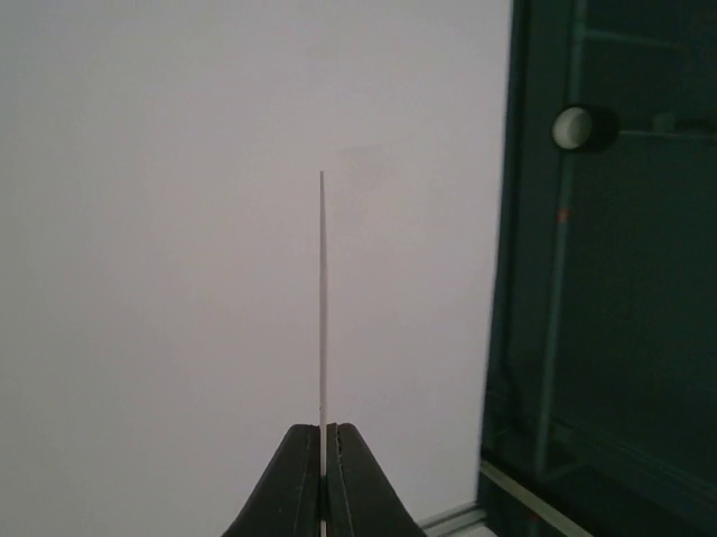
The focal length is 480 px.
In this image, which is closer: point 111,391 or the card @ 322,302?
point 111,391
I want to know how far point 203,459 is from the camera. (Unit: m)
approximately 0.566 m
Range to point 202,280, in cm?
approximately 52.7 cm
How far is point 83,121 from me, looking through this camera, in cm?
approximately 44.3 cm
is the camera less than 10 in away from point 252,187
no
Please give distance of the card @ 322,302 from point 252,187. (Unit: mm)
approximately 168 mm
